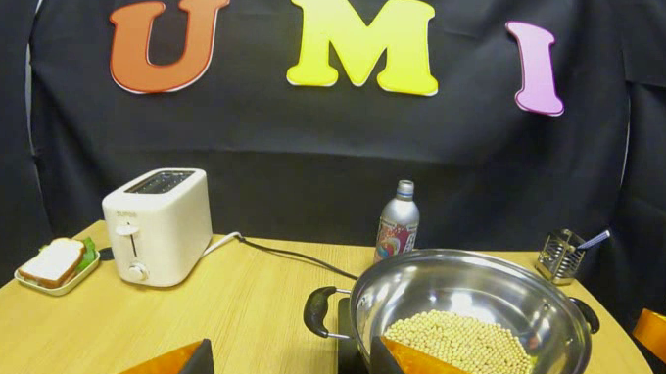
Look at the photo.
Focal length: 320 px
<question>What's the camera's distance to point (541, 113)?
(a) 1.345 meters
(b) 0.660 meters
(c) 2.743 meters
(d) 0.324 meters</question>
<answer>b</answer>
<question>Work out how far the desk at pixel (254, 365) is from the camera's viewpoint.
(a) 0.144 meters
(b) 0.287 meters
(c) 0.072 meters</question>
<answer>b</answer>
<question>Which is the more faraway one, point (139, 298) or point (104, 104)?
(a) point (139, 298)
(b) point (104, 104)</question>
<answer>b</answer>
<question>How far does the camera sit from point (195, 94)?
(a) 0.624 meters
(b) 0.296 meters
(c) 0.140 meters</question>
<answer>a</answer>
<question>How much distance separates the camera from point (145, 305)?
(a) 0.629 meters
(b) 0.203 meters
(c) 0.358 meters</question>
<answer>c</answer>
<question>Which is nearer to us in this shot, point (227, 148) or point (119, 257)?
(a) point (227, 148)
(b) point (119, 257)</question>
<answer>b</answer>
